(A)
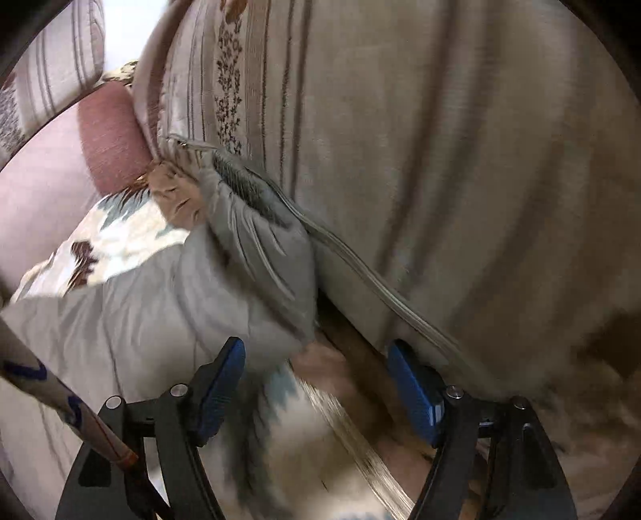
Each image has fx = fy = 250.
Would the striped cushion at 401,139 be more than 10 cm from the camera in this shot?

no

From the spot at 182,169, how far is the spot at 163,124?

Around 7.9 cm.

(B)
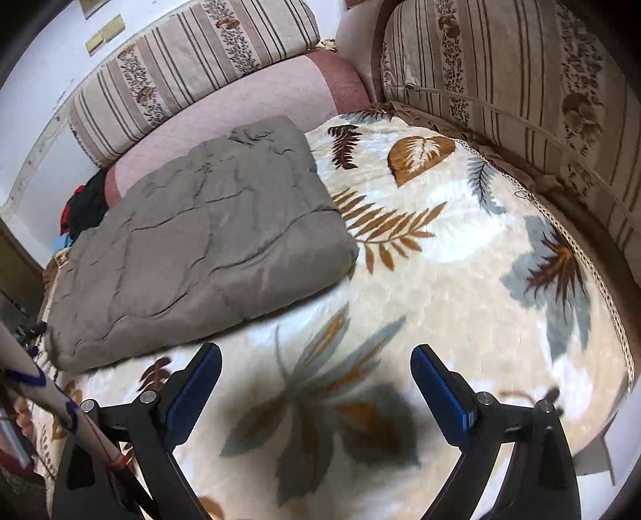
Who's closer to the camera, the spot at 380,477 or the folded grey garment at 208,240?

Looks like the spot at 380,477.

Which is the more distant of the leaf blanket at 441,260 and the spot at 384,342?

It would be the leaf blanket at 441,260.

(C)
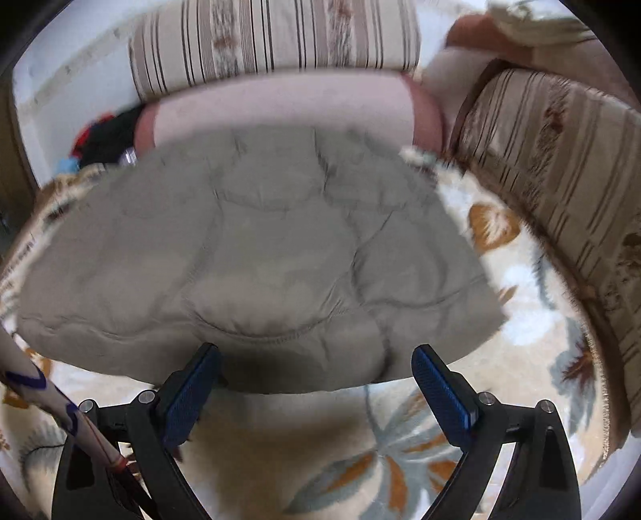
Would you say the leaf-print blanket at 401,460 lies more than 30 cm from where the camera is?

no

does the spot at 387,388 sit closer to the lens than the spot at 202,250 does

no

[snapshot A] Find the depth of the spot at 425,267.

7.8 cm.

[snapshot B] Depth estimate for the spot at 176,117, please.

The spot at 176,117 sits about 47.2 cm away.

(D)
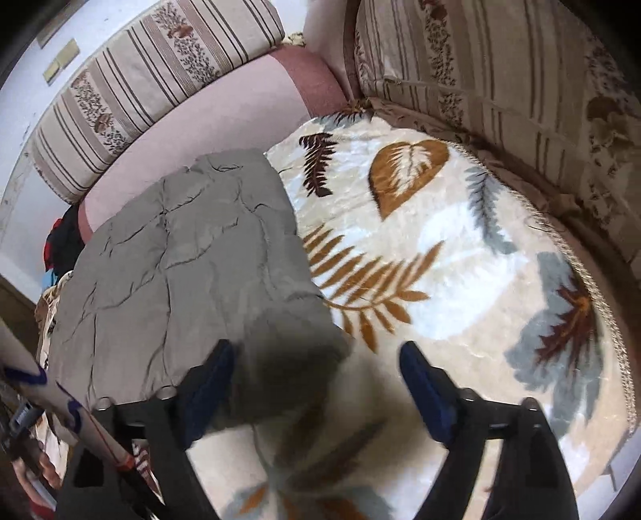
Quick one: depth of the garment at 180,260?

I'd estimate 18.6 cm.

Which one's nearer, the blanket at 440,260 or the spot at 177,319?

The spot at 177,319 is in front.

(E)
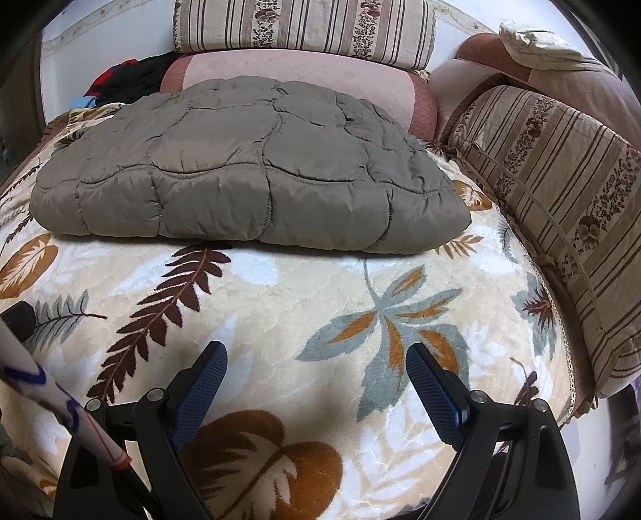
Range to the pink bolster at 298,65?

It's roughly 45.6 cm from the lens.

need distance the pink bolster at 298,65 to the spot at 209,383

Estimated: 68.7 cm.

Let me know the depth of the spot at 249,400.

Close to 14.6 cm.

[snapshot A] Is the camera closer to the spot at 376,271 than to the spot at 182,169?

yes

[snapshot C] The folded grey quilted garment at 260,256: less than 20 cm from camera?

yes

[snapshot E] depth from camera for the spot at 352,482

About 12.4 cm from the camera.

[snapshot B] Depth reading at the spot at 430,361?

It's about 9.4 cm away.

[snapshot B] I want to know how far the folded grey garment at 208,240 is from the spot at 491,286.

Around 24.0 cm.

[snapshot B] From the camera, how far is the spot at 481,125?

27.7 cm.

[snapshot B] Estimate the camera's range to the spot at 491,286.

17.0 cm from the camera.

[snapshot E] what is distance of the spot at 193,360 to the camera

Somewhere near 15.3 cm.

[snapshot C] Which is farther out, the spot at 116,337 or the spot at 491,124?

The spot at 491,124 sits farther back.

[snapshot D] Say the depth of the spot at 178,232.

Roughly 20.2 cm from the viewpoint.

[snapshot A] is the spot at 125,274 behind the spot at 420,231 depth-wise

yes

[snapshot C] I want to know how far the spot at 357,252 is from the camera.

15.4 cm.

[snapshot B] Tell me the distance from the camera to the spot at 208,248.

It's 18.4 cm away.

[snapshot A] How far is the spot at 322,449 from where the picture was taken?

Depth: 12.4 cm.

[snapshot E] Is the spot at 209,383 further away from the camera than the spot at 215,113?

no

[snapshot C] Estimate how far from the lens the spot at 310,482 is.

It's 12.6 cm away.

